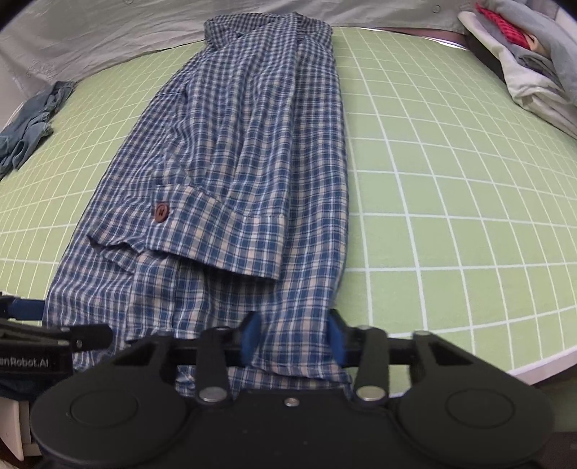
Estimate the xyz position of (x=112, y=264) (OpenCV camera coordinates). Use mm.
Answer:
(-146, 11, 181)

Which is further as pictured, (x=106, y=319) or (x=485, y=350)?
(x=106, y=319)

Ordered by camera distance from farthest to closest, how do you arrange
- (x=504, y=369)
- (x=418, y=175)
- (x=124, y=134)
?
(x=124, y=134), (x=418, y=175), (x=504, y=369)

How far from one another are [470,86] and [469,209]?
0.242 meters

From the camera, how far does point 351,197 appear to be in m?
0.197

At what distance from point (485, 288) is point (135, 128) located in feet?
1.251

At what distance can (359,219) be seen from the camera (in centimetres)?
18.8

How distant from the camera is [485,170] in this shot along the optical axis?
0.649 ft

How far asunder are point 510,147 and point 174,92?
0.415 metres

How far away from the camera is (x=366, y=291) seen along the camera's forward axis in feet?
0.540

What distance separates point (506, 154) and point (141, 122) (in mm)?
417

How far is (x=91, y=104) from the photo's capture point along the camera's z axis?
1.306 feet

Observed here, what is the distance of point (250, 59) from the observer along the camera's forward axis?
246 mm

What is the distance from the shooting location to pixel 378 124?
23.3 cm

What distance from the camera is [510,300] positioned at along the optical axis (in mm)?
146

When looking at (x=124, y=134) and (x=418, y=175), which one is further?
(x=124, y=134)

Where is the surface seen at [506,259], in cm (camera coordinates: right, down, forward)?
(16.3, 0.7, 16.0)

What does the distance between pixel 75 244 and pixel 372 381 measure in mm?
270

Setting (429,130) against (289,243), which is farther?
(429,130)

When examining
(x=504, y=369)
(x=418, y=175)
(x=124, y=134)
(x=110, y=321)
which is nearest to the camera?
(x=504, y=369)

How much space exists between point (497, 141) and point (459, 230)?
0.494 feet

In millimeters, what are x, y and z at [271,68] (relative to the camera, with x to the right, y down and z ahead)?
(-24, -194, 240)

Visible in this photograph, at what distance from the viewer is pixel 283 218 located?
6.50 inches
